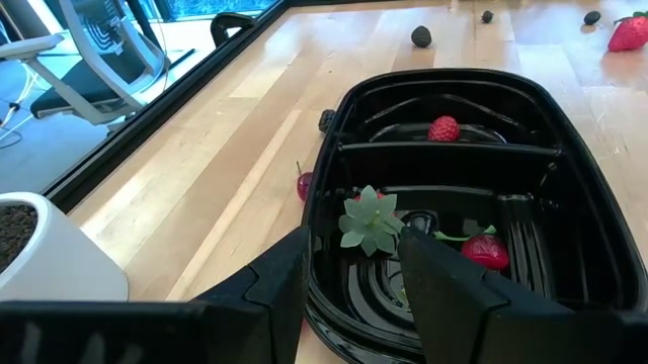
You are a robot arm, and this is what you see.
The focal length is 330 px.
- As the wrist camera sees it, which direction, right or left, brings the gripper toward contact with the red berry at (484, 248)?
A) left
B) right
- B
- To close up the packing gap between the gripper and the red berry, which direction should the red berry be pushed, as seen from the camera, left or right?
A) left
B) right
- A
